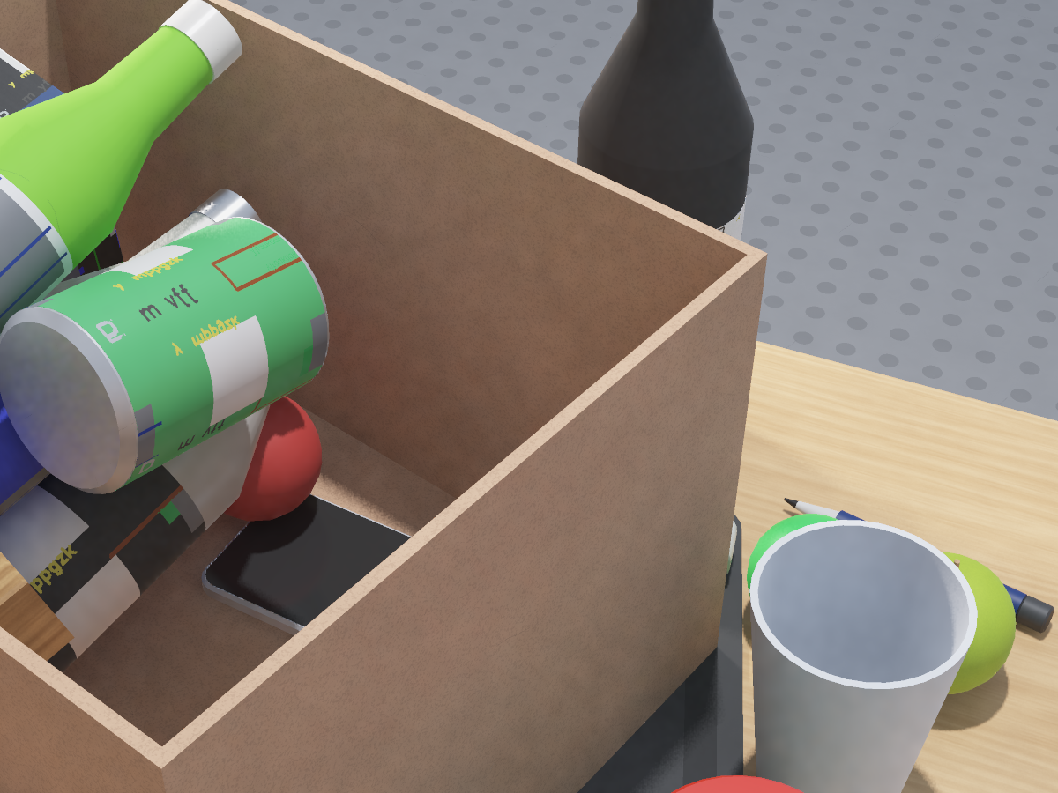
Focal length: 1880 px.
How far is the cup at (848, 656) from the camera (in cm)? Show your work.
True span ≈ 7.9 cm
Endpoints: (752, 656), (964, 656)
Span in the image = 964 - 752 = 212 px
Distance = focal length · true span / span in the image = 1880 · 7.9 / 212 = 70.1 cm
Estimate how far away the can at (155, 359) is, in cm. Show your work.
True span ≈ 12.6 cm
Endpoints: (12, 425), (318, 286)
Span in the image = √((318 - 12)² + (425 - 286)²) = 336 px
Distance = focal length · true span / span in the image = 1880 · 12.6 / 336 = 70.5 cm
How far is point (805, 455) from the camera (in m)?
0.933
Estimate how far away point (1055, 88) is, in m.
2.442
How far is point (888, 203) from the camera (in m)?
2.248
